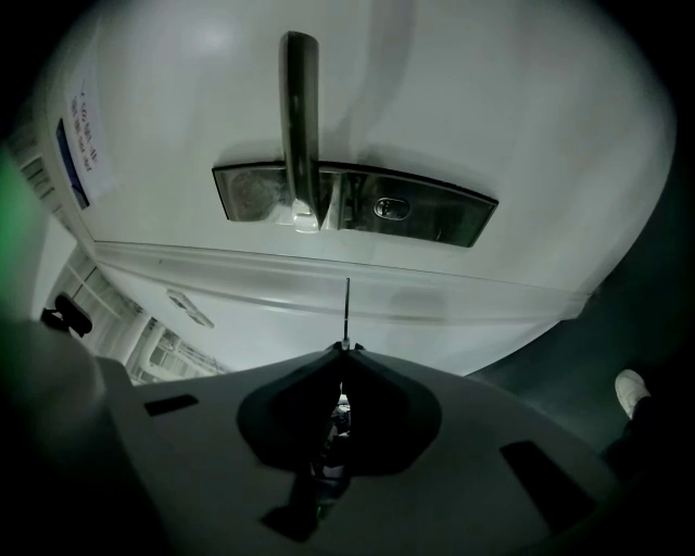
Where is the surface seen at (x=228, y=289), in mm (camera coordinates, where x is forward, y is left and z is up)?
(270, 227, -33)

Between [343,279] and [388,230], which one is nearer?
[388,230]

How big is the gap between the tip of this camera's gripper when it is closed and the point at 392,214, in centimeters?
14.1

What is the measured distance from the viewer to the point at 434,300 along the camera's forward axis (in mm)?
271

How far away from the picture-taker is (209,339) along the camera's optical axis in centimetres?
64.8

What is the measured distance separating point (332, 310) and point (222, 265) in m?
0.213

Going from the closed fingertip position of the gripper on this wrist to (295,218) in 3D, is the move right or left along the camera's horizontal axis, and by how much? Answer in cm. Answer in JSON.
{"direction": "left", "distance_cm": 3.3}

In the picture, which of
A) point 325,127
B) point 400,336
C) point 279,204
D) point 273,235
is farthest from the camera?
point 400,336

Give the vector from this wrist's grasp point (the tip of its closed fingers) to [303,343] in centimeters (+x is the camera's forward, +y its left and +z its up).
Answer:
(36.2, 13.1, -16.6)

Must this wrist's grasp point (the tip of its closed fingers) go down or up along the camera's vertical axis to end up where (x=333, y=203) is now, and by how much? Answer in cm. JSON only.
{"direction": "up", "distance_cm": 12.4}

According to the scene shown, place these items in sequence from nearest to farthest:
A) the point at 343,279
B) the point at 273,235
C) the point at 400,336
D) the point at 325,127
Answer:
the point at 325,127
the point at 273,235
the point at 343,279
the point at 400,336

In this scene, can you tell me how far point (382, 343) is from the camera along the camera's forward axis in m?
0.399

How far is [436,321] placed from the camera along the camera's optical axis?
0.303 meters

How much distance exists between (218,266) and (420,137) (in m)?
0.342

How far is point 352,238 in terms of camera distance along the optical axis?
8.03 inches

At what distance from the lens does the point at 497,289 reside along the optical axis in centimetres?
25.1

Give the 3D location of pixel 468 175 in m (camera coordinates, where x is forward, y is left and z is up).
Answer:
(0.134, -0.125, 0.101)

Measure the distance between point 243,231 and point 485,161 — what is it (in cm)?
30.6

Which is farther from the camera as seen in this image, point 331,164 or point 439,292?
point 439,292

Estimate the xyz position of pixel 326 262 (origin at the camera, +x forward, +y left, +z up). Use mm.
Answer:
(237, 33, 14)

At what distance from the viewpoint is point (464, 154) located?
4.76 inches

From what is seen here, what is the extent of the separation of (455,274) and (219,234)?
0.371 metres

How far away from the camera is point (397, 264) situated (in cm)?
23.0

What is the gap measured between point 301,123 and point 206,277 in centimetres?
32.4

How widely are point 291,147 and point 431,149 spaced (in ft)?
0.419

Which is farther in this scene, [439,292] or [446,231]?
[439,292]

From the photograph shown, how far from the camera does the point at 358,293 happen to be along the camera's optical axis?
26.7 centimetres
